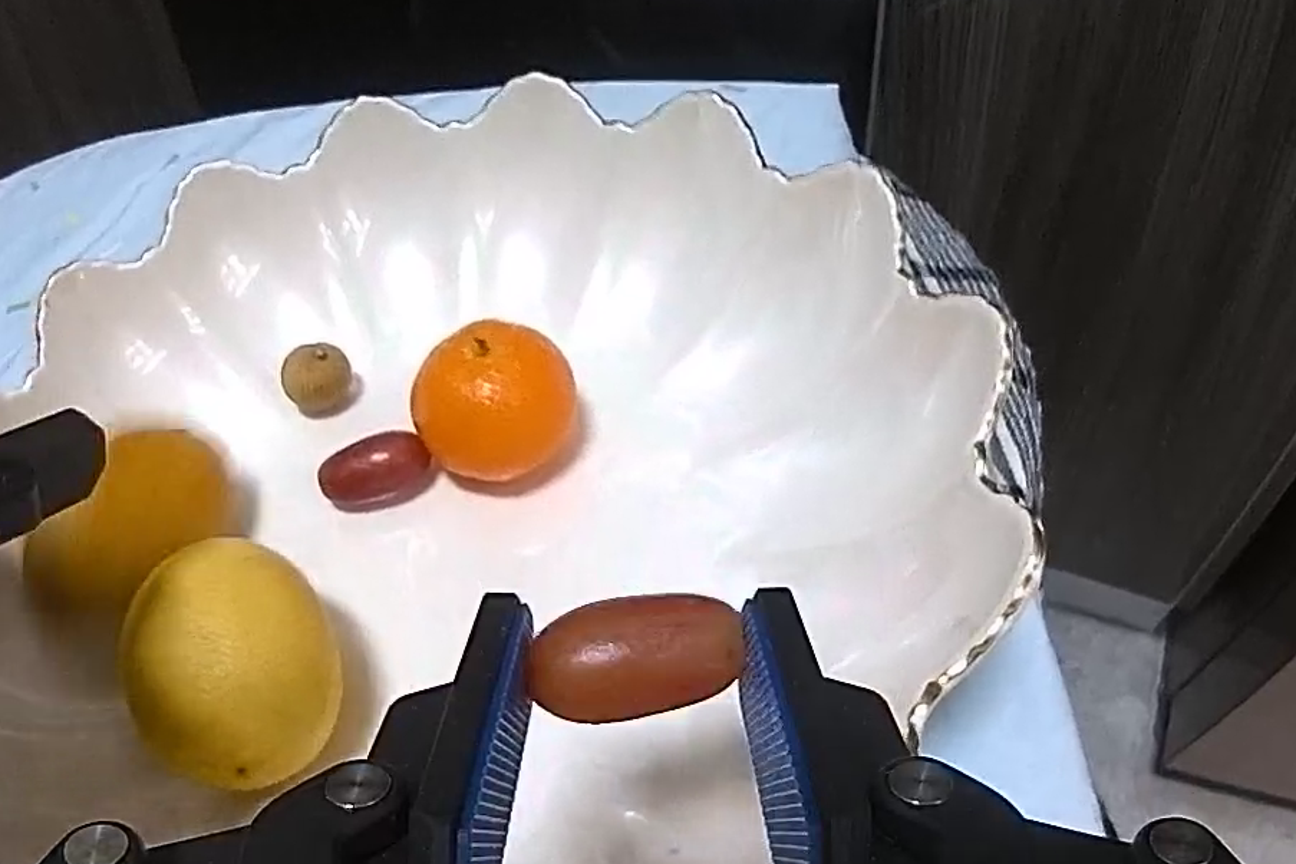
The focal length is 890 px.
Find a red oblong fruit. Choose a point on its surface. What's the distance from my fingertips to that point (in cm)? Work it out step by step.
Where the fingertips would meet: pixel (640, 629), depth ≈ 12.9 cm
Red oblong fruit: pixel (635, 656), depth ≈ 11.0 cm
Forward = object depth − fingertip depth = 11.0 − 12.9 = -1.9 cm
Right of the fingertips ≈ -0.1 cm
Down from the fingertips ≈ -0.2 cm
Total distance = √(forward² + right² + down²) = √((-1.9)² + (-0.1)² + (-0.2)²) = 1.9 cm
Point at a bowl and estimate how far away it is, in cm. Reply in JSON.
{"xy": [764, 315], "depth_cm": 25.6}
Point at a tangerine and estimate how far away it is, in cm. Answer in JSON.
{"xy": [495, 396], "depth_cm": 23.3}
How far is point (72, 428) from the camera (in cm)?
14.5
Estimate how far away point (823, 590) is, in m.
0.206
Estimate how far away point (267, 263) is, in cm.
28.4
